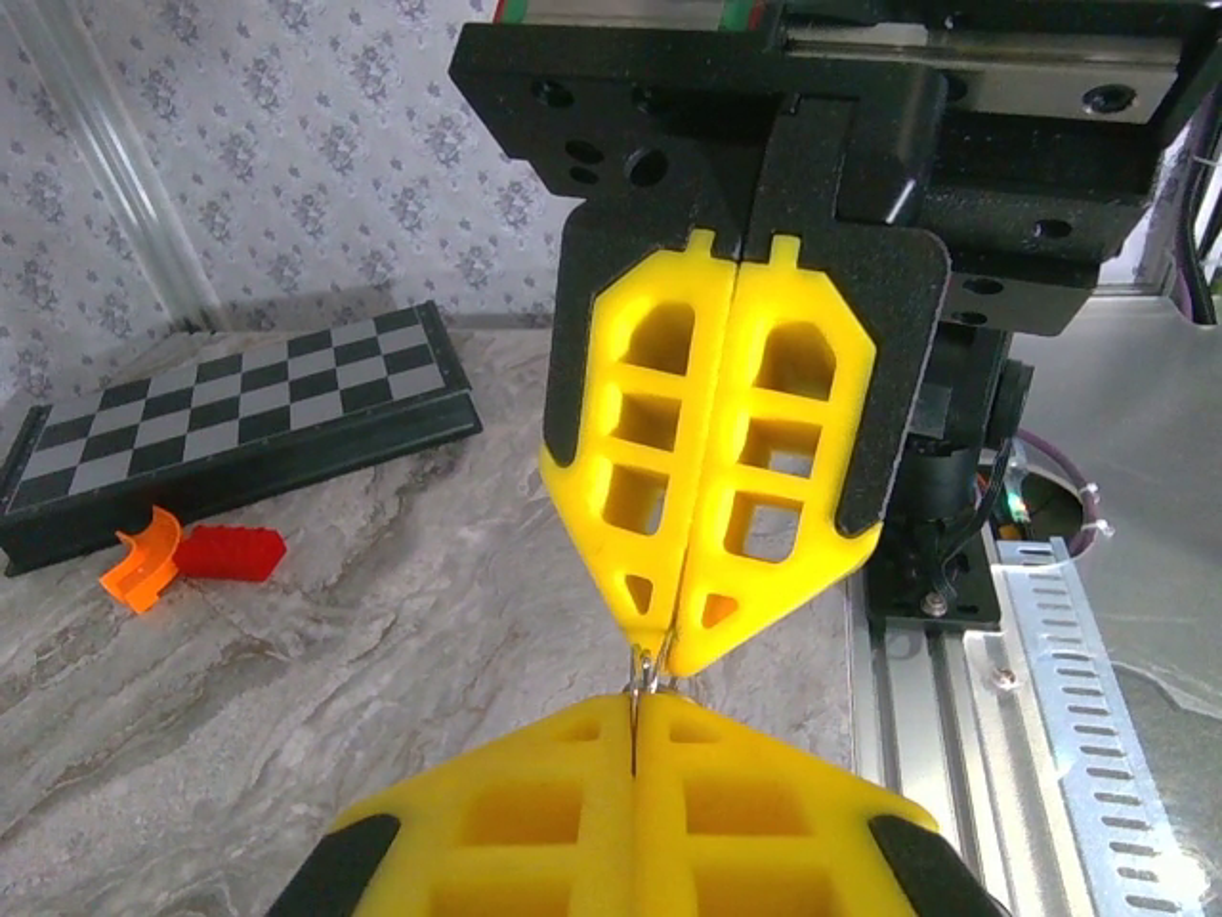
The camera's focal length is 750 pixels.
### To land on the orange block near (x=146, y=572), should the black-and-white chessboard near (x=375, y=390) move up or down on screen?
down

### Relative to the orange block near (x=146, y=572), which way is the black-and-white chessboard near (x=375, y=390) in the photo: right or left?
right

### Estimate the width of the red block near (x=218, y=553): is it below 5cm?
yes

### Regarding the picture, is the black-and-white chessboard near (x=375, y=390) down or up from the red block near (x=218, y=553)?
up

